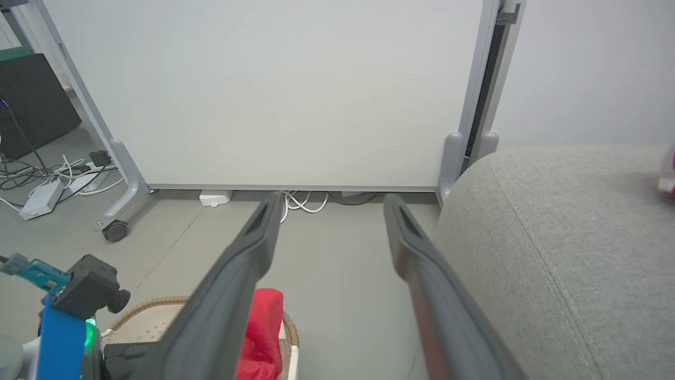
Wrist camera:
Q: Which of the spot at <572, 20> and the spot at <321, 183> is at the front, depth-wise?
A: The spot at <572, 20>.
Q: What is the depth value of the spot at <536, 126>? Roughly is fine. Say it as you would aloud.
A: Fifty-eight centimetres.
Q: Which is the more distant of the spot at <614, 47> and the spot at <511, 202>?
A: The spot at <614, 47>.
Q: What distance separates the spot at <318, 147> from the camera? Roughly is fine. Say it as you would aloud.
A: Sixty-eight centimetres.
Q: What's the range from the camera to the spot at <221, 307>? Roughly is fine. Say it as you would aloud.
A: Six centimetres.
